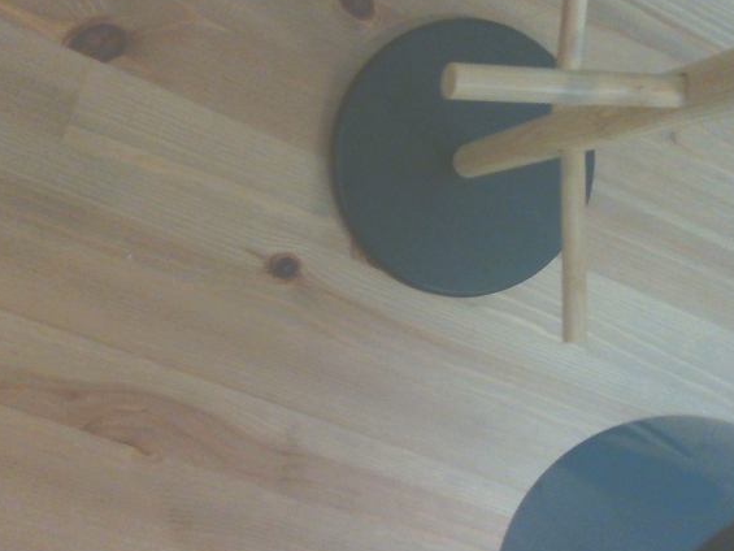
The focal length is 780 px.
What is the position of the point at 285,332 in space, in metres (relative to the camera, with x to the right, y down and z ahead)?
(-0.047, 0.032, 0.446)

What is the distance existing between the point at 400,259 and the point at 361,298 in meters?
0.03

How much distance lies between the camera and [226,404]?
0.44 m

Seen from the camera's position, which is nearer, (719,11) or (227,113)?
(227,113)

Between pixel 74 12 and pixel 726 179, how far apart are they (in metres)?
0.40

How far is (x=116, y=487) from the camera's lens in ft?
1.41

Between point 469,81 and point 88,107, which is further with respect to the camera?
point 88,107

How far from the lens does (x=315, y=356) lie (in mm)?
450

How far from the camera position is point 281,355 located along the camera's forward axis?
0.45 meters

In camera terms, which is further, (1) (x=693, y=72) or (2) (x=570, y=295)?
(2) (x=570, y=295)

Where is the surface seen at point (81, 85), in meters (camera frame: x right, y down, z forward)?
(-0.151, -0.101, 0.420)

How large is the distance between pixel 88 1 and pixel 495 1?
8.90 inches

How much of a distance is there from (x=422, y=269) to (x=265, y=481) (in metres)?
0.15

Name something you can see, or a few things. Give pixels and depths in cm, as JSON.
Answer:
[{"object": "crossing pegs", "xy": [565, 91], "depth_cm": 22.9}]

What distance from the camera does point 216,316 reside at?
1.438ft

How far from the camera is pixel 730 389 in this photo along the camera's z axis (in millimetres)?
505

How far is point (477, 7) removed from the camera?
0.46 m

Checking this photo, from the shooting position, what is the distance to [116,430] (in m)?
0.43
